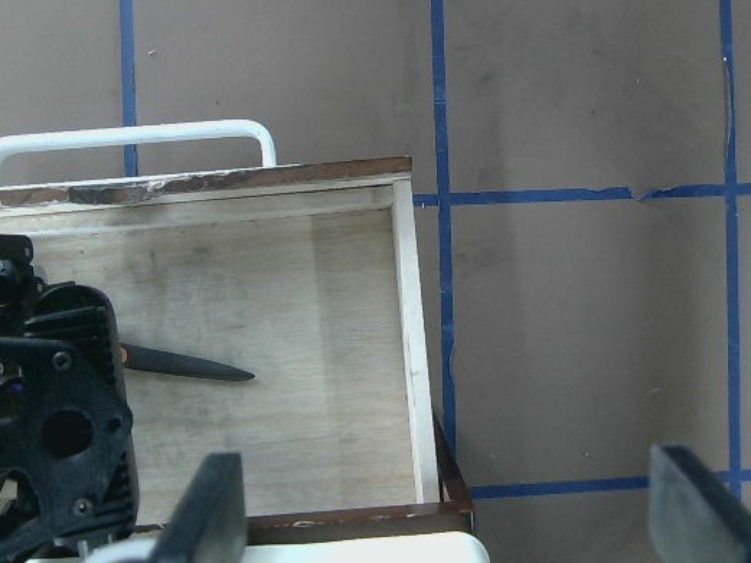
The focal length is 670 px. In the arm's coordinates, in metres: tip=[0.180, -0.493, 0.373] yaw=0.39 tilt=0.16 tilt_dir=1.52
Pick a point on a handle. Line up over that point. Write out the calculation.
Handle: at (6, 146)
Spot straight below the gripper: (388, 330)
Offset right in the picture ≈ -0.213 m
Offset up in the picture ≈ 0.113 m
Picture right, in the arm's axes = (cos(yaw), sin(yaw)) = (cos(0.39), sin(0.39)) = (0.925, 0.380)
Picture up, in the arm's axes = (-sin(yaw), cos(yaw)) = (-0.380, 0.925)
Move = offset right × picture right + offset up × picture up = -0.213 × (0.925, 0.380) + 0.113 × (-0.380, 0.925) = (-0.240, 0.024) m
Goal = tip + move = (0.180, -0.493) + (-0.240, 0.024) = (-0.060, -0.469) m
Length of the move = √((-0.240)² + 0.024²) = 0.241 m
Lined up before the move (within 0.02 m)? 0.241 ≥ 0.02, so no
